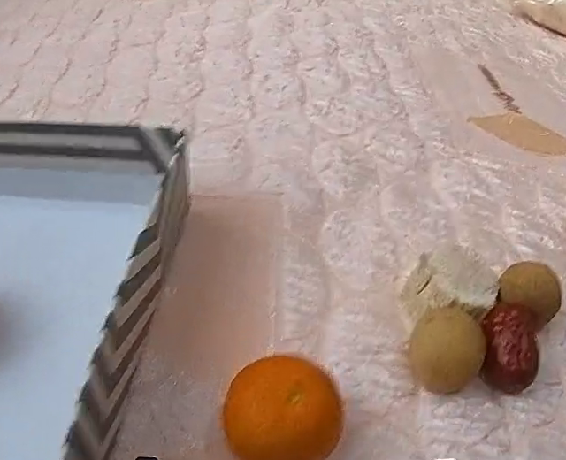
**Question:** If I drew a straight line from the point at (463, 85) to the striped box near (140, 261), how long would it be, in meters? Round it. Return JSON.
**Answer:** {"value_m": 0.25}

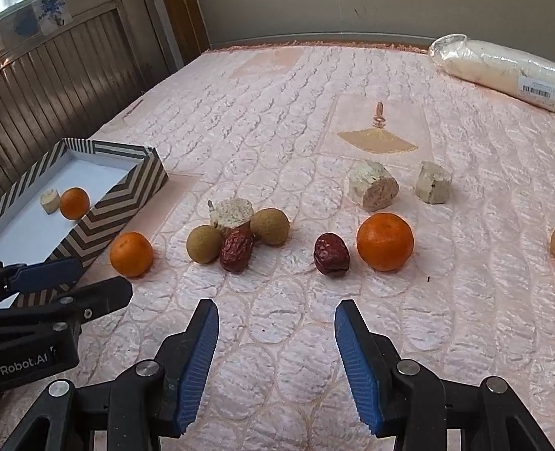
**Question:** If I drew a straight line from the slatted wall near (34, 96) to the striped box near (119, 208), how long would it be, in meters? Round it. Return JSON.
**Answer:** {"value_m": 0.43}

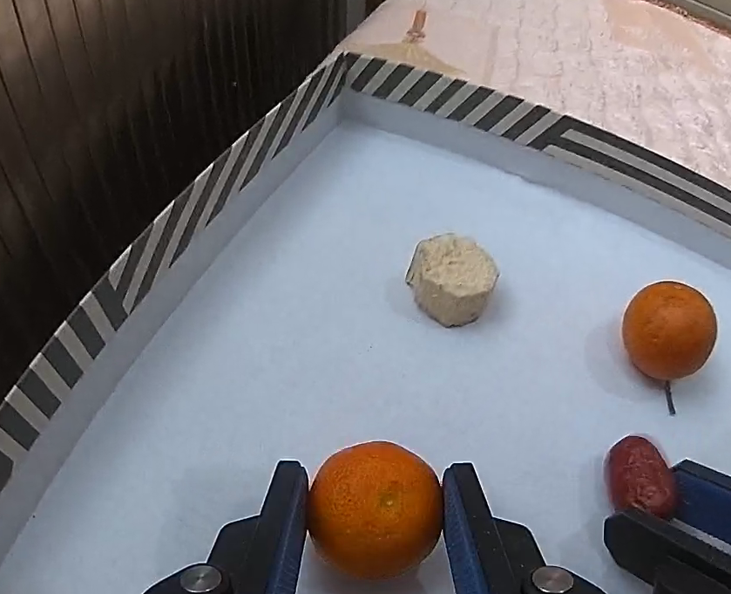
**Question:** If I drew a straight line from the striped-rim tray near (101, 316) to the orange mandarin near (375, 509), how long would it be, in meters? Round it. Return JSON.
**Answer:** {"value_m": 0.09}

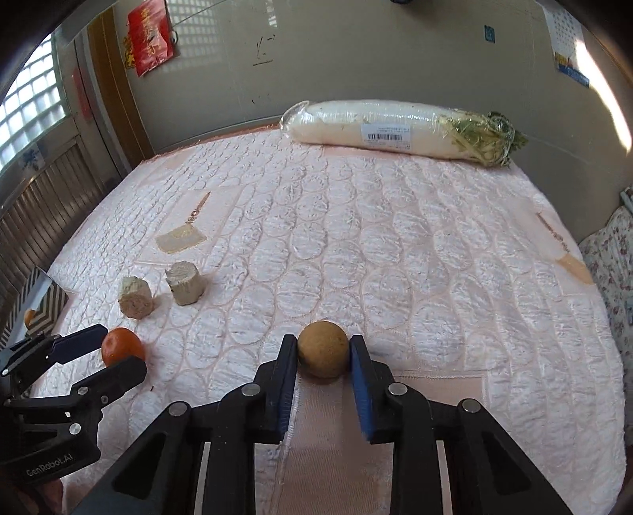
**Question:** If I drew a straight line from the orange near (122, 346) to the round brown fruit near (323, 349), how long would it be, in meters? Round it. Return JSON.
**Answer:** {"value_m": 0.13}

